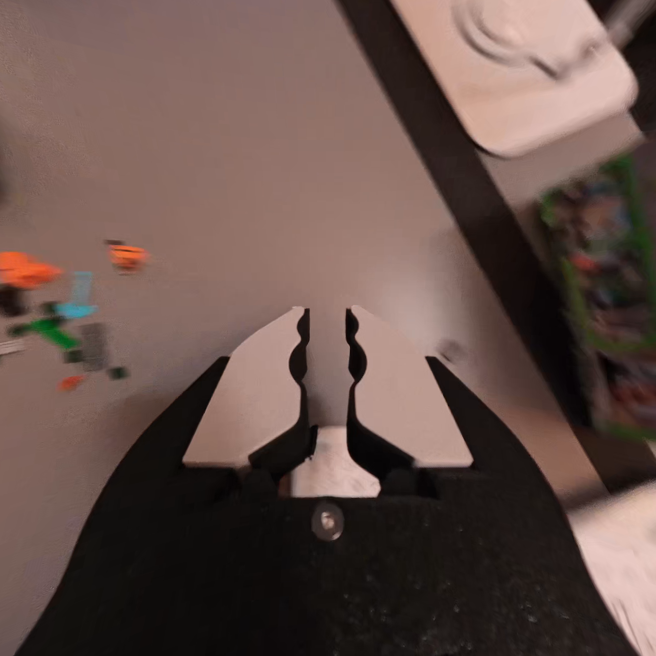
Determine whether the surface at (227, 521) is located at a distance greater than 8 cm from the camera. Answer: no
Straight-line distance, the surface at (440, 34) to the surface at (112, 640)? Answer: approximately 38.1 cm
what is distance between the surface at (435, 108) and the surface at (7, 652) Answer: approximately 48.3 cm
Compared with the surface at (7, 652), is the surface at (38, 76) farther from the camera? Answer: yes
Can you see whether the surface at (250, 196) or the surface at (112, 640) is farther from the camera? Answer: the surface at (250, 196)
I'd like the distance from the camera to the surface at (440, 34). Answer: approximately 23.9 cm
